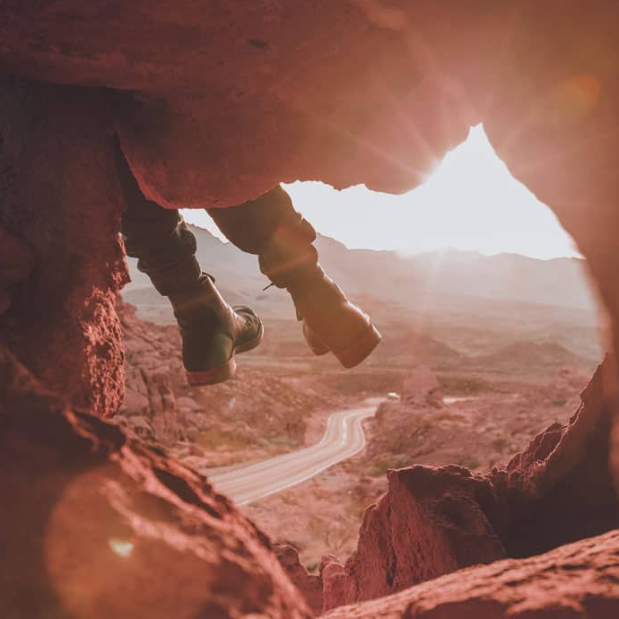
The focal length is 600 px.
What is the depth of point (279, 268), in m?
1.37
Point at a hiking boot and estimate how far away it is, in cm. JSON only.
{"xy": [213, 332], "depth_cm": 142.3}
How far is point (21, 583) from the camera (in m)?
0.56
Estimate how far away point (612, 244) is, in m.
0.73
